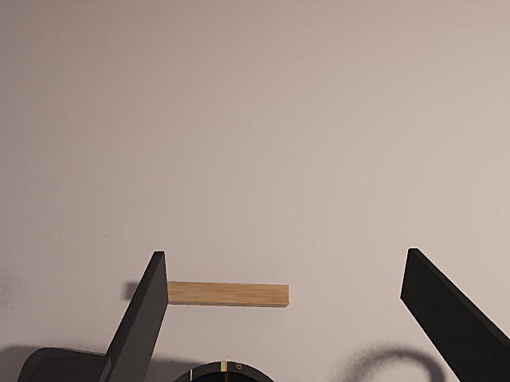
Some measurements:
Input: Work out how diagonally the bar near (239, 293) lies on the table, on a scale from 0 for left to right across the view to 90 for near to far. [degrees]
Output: 1
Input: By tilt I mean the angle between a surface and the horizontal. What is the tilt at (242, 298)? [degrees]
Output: 0
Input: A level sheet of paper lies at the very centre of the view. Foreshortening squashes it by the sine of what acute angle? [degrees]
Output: 65
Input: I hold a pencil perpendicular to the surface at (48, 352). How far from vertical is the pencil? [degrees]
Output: 0
